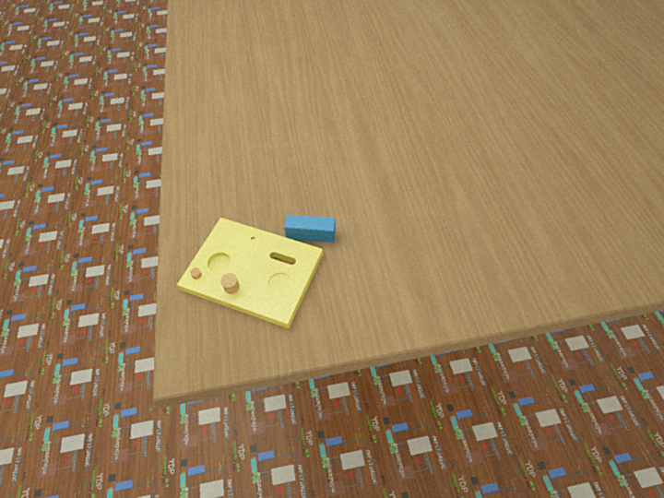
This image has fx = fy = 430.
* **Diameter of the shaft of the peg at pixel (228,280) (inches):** 0.7 inches
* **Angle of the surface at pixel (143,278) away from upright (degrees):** 90°
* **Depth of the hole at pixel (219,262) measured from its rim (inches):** 0.3 inches
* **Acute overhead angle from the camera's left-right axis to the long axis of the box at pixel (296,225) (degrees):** 6°
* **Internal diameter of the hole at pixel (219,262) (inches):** 1.1 inches
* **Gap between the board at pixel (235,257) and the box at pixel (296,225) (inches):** 0.2 inches
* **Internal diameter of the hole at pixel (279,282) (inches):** 1.0 inches
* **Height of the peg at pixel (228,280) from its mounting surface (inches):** 0.6 inches
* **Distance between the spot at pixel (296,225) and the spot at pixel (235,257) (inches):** 3.2 inches
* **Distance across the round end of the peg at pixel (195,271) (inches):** 0.5 inches
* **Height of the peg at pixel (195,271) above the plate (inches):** 0.3 inches
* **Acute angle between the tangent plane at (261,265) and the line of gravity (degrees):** 90°
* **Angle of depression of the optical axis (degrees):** 57°
